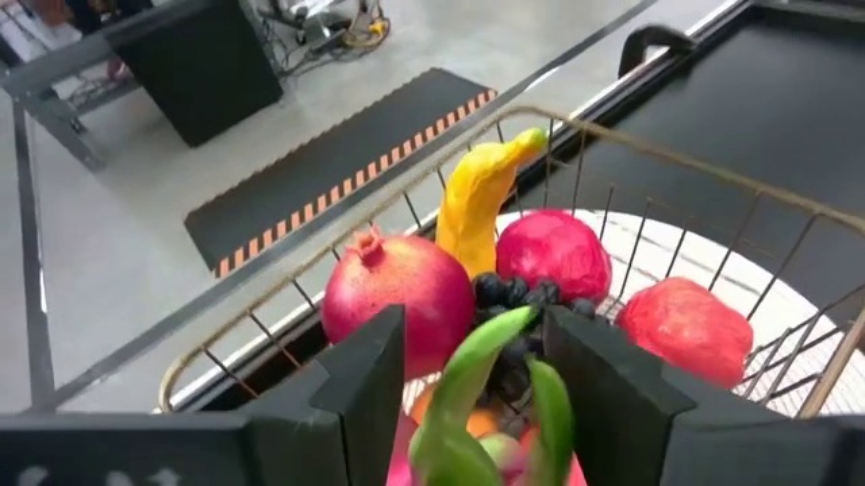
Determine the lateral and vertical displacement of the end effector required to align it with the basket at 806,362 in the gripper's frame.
right by 22.3 centimeters, then down by 10.7 centimeters

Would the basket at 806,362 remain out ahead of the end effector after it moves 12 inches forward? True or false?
false

